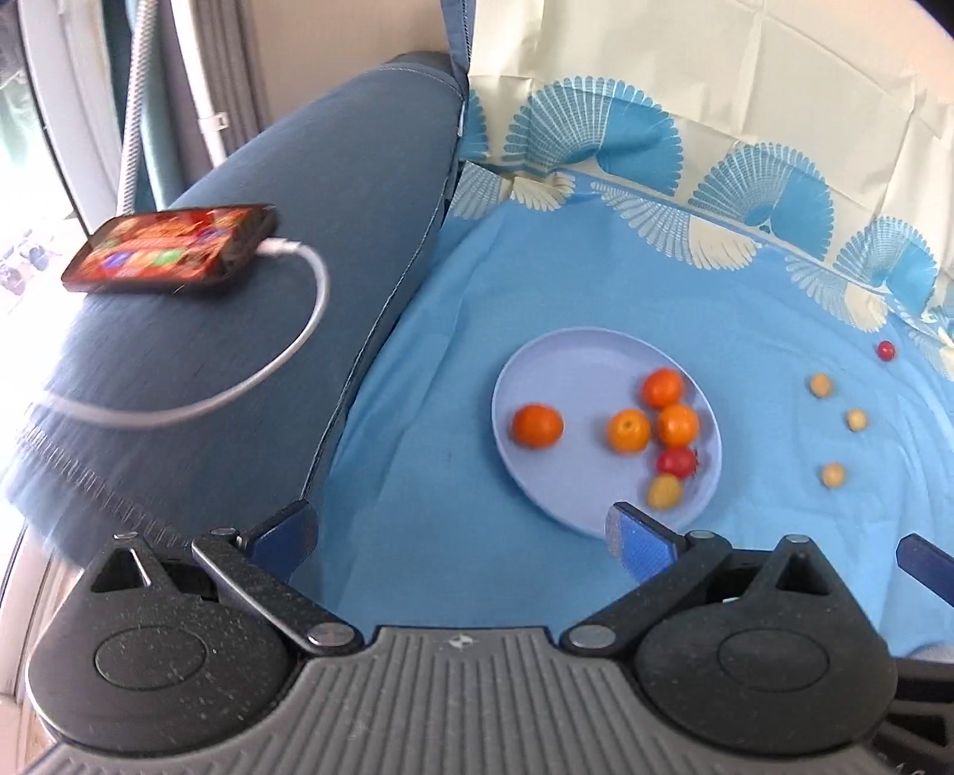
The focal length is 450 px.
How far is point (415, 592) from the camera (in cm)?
26.8
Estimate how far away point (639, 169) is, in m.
0.528
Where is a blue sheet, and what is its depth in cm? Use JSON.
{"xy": [429, 534], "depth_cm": 29.2}
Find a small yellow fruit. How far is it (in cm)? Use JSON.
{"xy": [663, 493], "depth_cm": 29.7}
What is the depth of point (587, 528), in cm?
28.1
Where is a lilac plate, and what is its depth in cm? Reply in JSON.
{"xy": [588, 372], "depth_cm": 37.2}
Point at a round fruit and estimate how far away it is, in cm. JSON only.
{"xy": [538, 423], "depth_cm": 31.5}
